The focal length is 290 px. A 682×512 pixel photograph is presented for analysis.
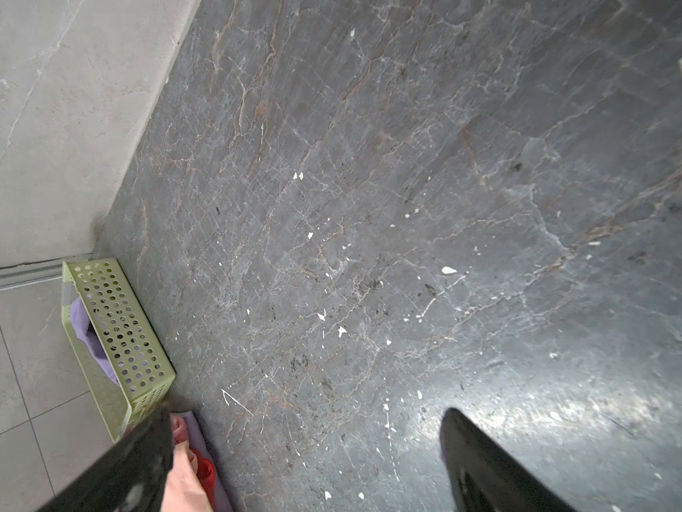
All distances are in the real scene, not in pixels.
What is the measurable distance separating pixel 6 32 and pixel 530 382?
1.718 feet

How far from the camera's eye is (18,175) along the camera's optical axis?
1.206 ft

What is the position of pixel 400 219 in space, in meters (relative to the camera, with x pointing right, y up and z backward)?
(0.043, 0.025, -0.223)

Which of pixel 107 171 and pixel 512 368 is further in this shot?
pixel 107 171

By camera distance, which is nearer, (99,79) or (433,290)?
(433,290)

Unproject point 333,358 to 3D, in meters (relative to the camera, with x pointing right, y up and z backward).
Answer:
(-0.010, -0.095, -0.283)

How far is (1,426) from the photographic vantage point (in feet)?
1.53

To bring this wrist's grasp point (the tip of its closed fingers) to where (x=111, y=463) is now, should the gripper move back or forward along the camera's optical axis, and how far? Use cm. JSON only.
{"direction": "back", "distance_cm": 3.0}

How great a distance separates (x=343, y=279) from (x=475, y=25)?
0.18 metres

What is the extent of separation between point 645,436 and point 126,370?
578 mm

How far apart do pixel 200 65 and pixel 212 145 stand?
0.08m

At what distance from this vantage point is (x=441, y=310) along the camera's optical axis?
22.1cm

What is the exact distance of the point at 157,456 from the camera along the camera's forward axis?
0.253 feet

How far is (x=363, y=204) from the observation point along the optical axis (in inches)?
9.28

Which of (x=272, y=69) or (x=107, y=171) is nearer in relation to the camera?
(x=272, y=69)

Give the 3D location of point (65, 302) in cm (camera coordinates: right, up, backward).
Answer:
(-56.1, -8.8, -52.0)

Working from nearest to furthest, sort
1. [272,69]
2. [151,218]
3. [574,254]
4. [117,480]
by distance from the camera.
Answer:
[117,480] < [574,254] < [272,69] < [151,218]

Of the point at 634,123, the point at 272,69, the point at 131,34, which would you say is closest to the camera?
the point at 634,123

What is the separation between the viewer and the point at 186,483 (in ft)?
1.29

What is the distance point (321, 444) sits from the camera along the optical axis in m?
0.32

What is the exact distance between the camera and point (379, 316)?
248 millimetres

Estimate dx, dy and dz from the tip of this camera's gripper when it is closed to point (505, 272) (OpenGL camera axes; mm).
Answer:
(116, 41, -103)

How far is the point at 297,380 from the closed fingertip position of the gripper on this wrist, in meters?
0.24

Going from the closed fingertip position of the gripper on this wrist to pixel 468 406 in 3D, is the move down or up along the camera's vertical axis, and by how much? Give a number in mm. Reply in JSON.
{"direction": "down", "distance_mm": 54}

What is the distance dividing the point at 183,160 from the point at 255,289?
18.7 centimetres

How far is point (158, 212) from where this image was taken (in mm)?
407

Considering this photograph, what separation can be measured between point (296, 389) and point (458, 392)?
17.4 centimetres
